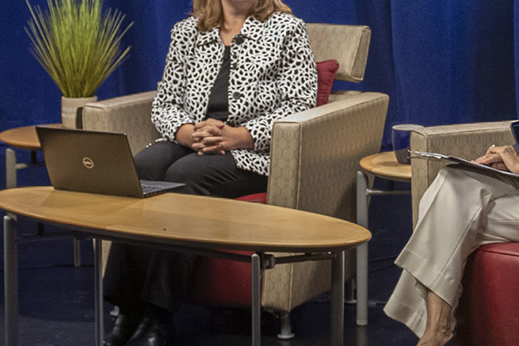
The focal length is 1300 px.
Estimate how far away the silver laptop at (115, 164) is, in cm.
341.8
